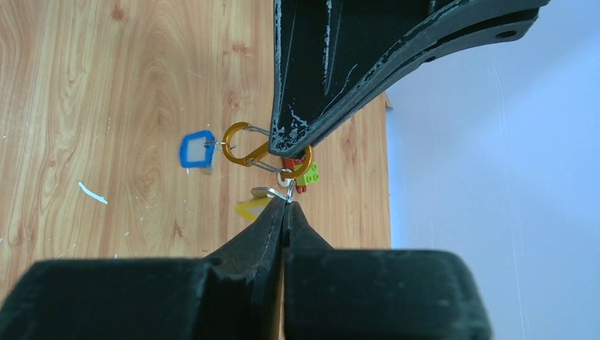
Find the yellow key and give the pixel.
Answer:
[250, 209]

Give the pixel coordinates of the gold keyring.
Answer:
[255,154]

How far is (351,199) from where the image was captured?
61.7cm

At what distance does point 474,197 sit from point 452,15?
1.966ft

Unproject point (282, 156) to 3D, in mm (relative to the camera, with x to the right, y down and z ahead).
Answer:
(-7, -6, 142)

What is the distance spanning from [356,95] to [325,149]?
1.488 feet

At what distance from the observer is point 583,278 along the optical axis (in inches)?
19.09

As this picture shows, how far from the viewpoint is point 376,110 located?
0.724 metres

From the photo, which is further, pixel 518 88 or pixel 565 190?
pixel 518 88

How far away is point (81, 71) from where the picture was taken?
319 mm

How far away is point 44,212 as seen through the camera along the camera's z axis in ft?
0.935

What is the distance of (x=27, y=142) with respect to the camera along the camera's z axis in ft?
0.927

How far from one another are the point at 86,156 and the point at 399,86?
0.675 meters

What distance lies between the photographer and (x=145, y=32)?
0.369 meters

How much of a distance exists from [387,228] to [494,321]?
0.257 metres

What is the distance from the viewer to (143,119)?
0.357 meters

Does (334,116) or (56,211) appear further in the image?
(56,211)

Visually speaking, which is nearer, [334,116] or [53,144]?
[334,116]

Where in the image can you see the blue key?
(196, 149)

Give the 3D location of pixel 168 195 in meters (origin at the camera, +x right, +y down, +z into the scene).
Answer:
(-0.156, 0.033, 0.367)
